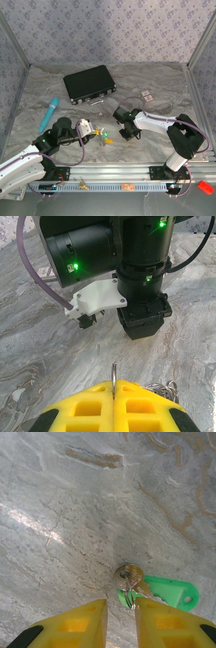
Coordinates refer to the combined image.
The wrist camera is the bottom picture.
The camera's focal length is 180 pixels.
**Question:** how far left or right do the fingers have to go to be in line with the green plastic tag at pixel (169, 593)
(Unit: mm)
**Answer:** It's 28mm to the right.

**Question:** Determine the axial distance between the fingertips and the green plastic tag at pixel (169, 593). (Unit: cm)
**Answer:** I'd say 0.9cm.

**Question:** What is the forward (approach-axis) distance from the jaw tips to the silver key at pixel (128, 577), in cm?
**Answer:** I'd say 0.9cm.

